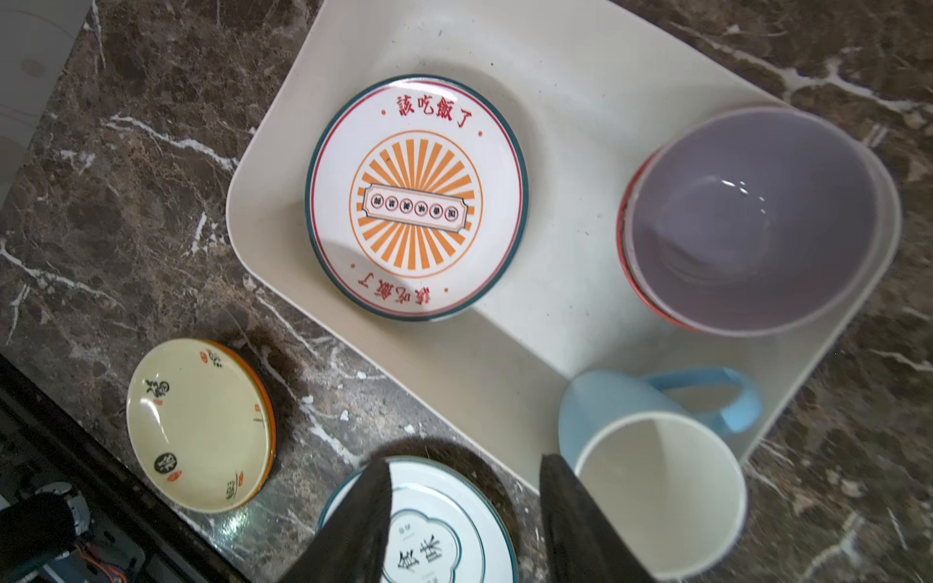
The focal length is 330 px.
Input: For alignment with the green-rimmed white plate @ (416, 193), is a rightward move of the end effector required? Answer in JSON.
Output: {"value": false}
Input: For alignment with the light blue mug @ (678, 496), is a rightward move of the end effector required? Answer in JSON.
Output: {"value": true}
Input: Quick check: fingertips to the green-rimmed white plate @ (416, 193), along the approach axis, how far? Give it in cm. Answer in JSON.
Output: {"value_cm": 21.1}
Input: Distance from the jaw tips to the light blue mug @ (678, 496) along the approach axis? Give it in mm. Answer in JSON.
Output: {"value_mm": 60}
